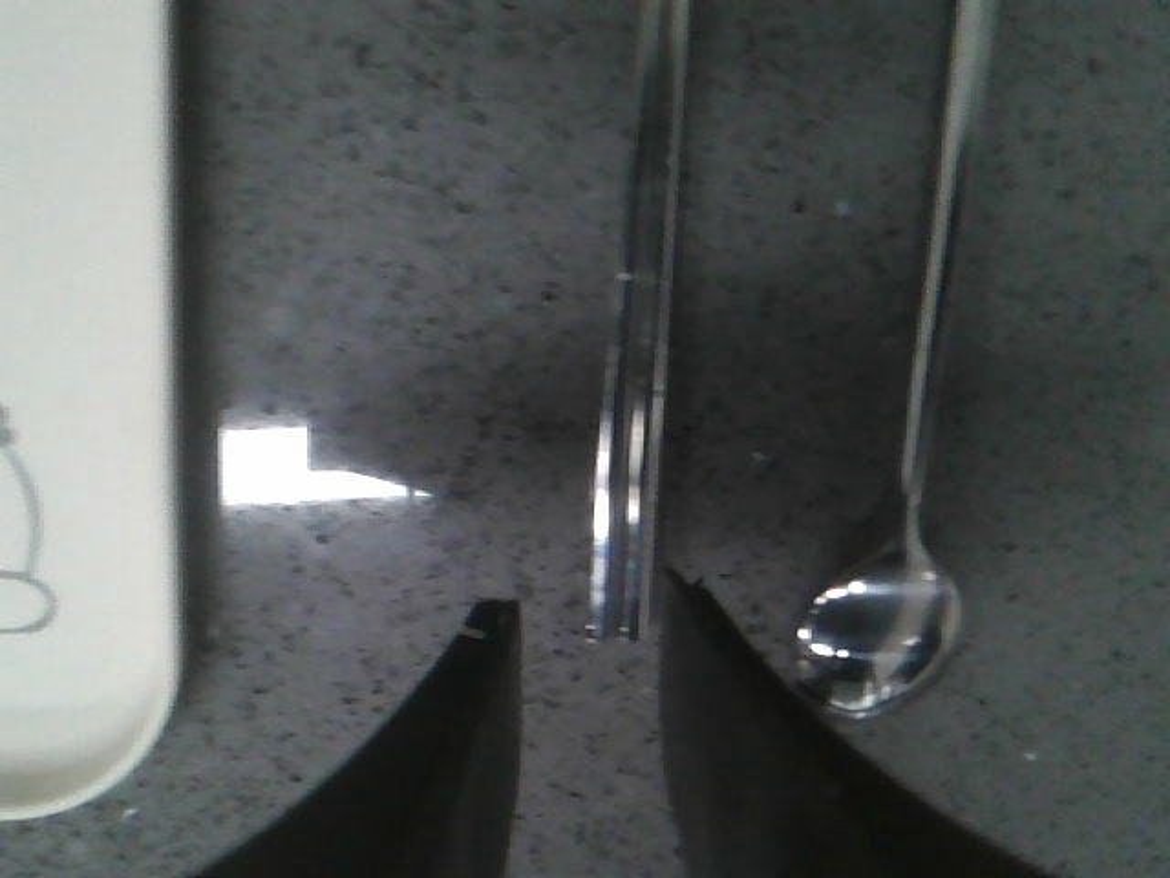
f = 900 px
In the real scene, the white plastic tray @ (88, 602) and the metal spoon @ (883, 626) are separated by 17.5 centimetres, point to point.
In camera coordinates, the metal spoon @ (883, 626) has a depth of 20.7 centimetres.
